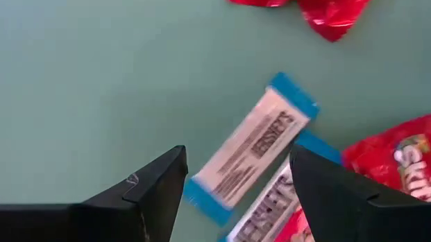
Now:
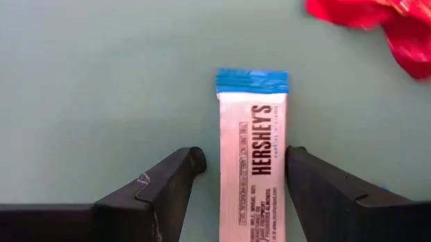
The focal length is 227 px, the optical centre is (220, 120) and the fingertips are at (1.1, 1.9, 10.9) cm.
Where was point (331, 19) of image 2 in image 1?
[252, 2]
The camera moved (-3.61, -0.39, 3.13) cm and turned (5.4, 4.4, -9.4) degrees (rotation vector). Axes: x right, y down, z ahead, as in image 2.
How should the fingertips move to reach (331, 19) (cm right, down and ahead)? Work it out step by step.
Same point in image 1: (252, 2)
Lens distortion: small
Without the rotation = (252, 2) rotated by (-5.4, -4.4, 9.4) degrees = (250, 34)
Disparity in x = 250 - 331 = -81 px
Pixels from centre = 250 - 220 = 30 px
Depth = (focal length * move right - pixels from centre * move ahead) / disparity = (227 * (-3.61) - 30 * 3.13) / (-81) = (-819.47 - 93.9) / (-81) = -913.37 / (-81) = 11.3 cm
Right of the camera = (x - centre x) * depth / focal length = (331 - 220) * 11.3 / 227 = 5.5 cm
Down from the camera = (y - centre y) * depth / focal length = (19 - 120) * 11.3 / 227 = -5.0 cm
From the fingertips = (right, down, depth) - fingertips = (5.5, -5.0, 11.3) - (1.1, 1.9, 10.9) = (4.4, -6.9, 0.4) cm
Would the fingertips close on that exact spot? no
